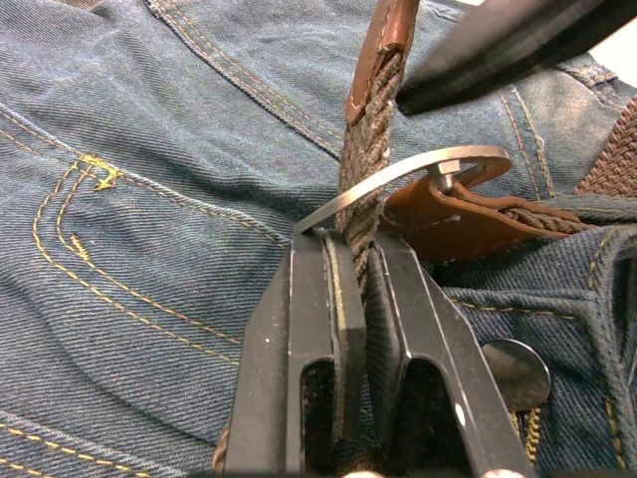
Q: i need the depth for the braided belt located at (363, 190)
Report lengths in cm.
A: Roughly 7.1 centimetres.
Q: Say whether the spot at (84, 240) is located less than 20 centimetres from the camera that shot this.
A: Yes.
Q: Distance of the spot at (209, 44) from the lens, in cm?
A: Roughly 19.7 centimetres.
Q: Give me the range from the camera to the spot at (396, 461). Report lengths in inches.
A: Roughly 2.5 inches.
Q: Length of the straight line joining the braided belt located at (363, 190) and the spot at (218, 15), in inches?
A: Roughly 7.6 inches.
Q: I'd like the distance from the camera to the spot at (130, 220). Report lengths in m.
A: Roughly 0.126 metres.
